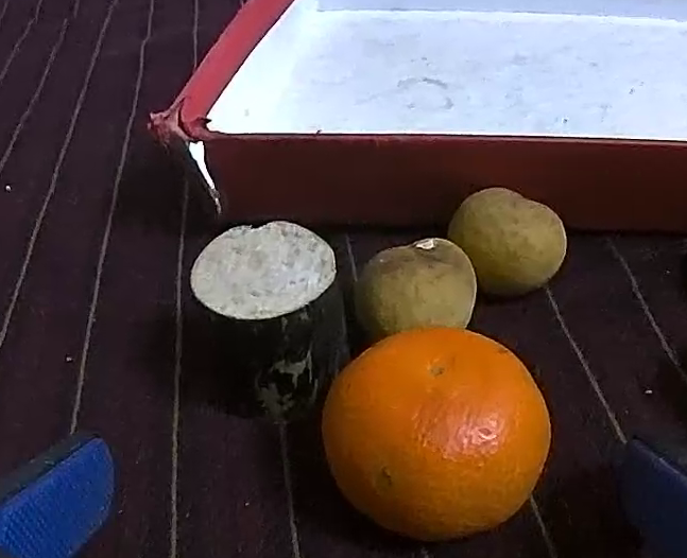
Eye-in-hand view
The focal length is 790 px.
Input: Who's closer to the camera, the spot at (x=246, y=72) or the spot at (x=252, y=319)?
Output: the spot at (x=252, y=319)
Input: Range to the spot at (x=671, y=310) (metres)?
Output: approx. 0.196 m
Input: Give me the range from the camera to the spot at (x=652, y=339). Report lengths in metres.
Output: approx. 0.189 m
Input: In this picture, how far from the camera is the spot at (x=562, y=446) (metres)?
Output: approx. 0.166 m
Input: Am I right that the spot at (x=633, y=348) is closer to the camera than the spot at (x=561, y=35), or not? Answer yes or no.
Output: yes
